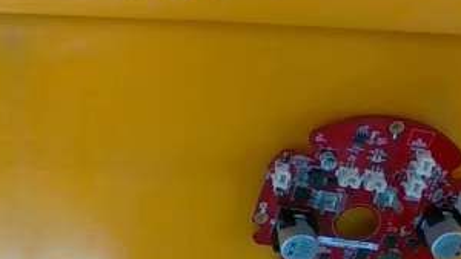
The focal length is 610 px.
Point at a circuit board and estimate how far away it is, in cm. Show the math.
Position in the image: (394, 170)
Edges: (257, 225), (452, 177)
Size in pixels = √((452 - 257)² + (225 - 177)²) = 201 px
Physical size ≈ 8.5 cm
Depth = focal length × physical size / size in pixels = 610 × 8.5 / 201 = 25.8 cm
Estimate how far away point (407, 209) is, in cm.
26.0
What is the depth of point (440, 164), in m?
0.250
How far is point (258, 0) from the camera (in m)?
0.176
